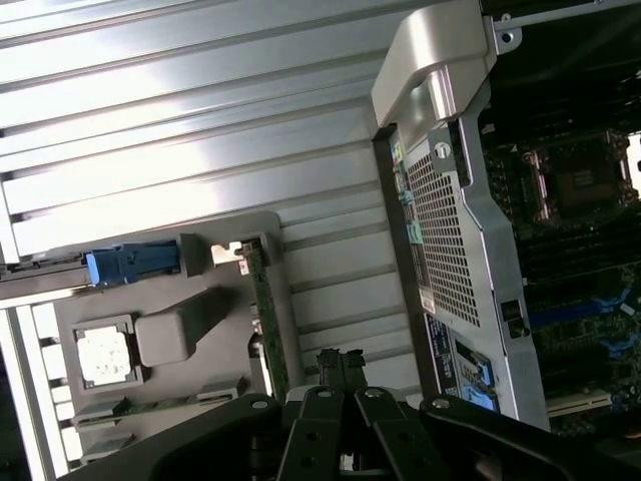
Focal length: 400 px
What depth does the camera see the spot at pixel (545, 354) at?
Options: 12 cm | 36 cm | 20 cm
36 cm
Note to self: check how much farther the spot at pixel (23, 137) is from the camera than the gpu near (268, 321).
Options: 6 cm | 12 cm
6 cm
Please report the distance between the lens and the spot at pixel (44, 269).
Options: 31 cm | 45 cm | 21 cm
21 cm
How far back from the lens is the spot at pixel (348, 107)?
Options: 79 cm | 362 cm | 169 cm | 37 cm
37 cm
How far back from the lens is the spot at pixel (533, 310)?
Options: 58 cm | 36 cm | 22 cm
36 cm
